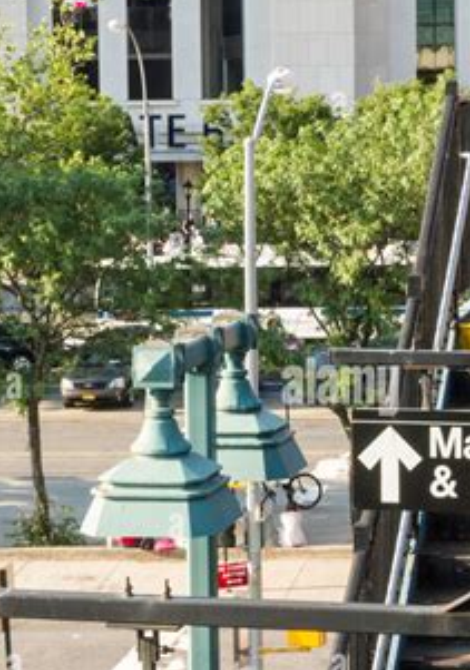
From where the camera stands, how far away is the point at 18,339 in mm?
34794

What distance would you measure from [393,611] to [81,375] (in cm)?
4553

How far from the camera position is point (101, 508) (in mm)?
6041

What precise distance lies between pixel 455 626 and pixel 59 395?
48989mm

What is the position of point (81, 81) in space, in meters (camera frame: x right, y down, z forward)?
(-4.75, -7.86, 65.66)

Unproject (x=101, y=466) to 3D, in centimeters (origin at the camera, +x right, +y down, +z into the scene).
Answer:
(-266, 262, 4180)

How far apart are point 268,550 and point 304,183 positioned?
588cm

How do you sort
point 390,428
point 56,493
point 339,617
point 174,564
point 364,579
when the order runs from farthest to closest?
point 56,493 > point 174,564 > point 364,579 > point 390,428 > point 339,617

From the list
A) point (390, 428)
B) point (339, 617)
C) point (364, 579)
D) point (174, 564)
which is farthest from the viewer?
point (174, 564)

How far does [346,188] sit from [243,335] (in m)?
26.6

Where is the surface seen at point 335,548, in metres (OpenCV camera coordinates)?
(1.60, 3.42, 33.37)

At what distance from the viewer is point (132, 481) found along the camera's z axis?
6107 millimetres

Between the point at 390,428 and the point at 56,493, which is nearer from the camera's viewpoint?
the point at 390,428

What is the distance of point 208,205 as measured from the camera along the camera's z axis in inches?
1416

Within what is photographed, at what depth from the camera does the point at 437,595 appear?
9868 millimetres

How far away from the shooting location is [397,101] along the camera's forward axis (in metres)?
44.4

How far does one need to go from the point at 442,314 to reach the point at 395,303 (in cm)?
2230

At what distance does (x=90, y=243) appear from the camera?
112 ft

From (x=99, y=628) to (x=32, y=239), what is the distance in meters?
8.04

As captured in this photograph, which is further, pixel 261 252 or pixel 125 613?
pixel 261 252

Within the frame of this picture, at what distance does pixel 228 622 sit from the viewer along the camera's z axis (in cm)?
540

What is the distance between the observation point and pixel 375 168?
3338cm

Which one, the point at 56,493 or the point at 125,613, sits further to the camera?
the point at 56,493
